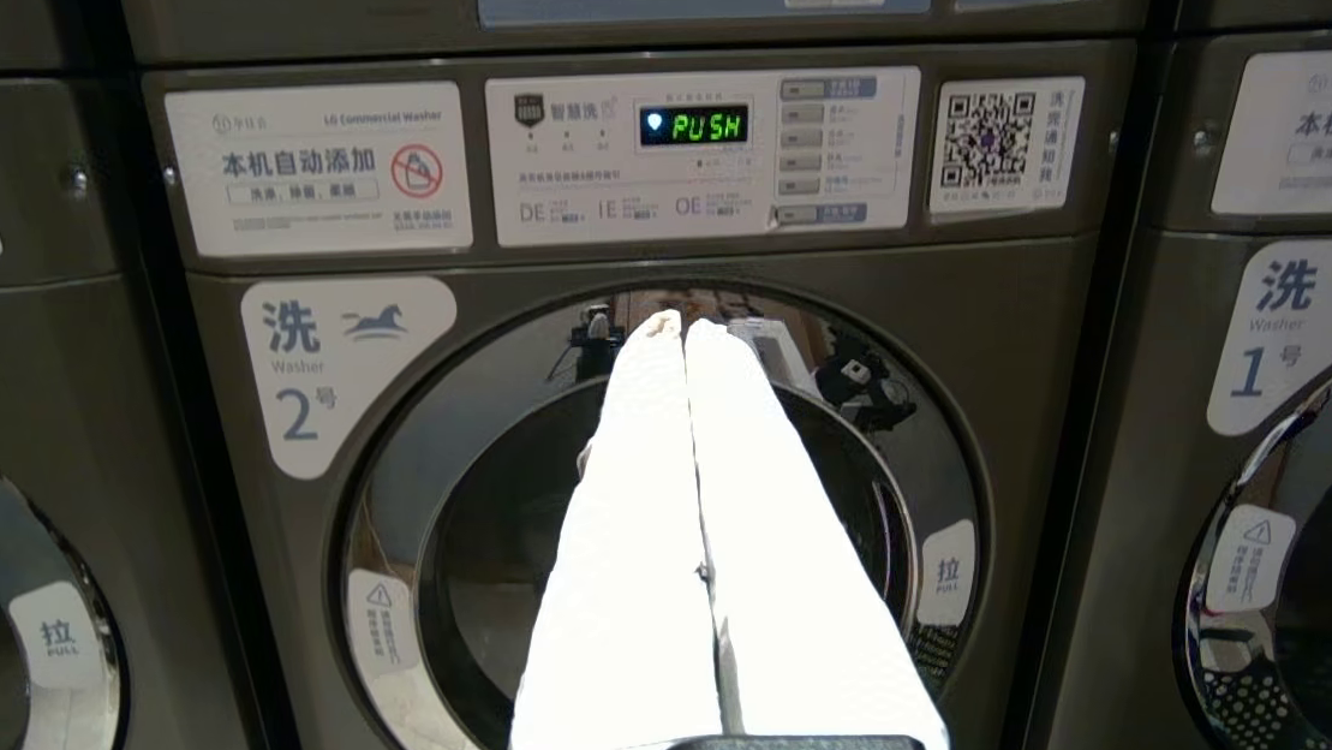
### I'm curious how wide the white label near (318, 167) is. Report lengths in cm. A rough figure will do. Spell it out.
Ten centimetres.

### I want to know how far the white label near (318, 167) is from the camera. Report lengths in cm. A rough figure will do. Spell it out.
Fifty-one centimetres.

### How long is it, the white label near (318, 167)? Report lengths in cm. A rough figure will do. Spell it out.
Eighteen centimetres.

